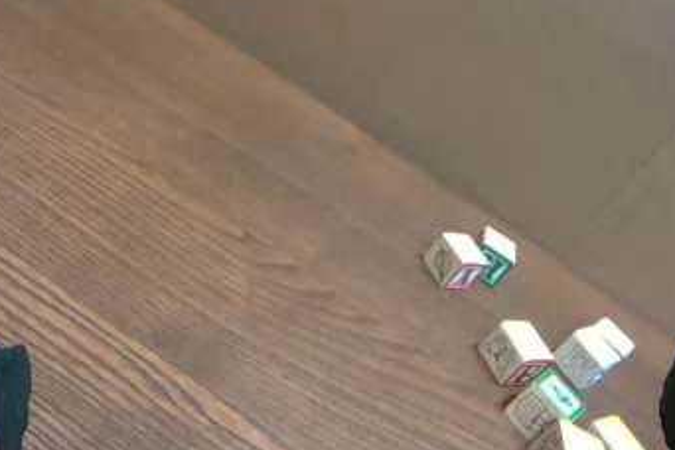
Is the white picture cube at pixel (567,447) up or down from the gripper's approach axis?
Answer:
down
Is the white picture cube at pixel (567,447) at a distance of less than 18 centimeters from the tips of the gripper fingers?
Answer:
no
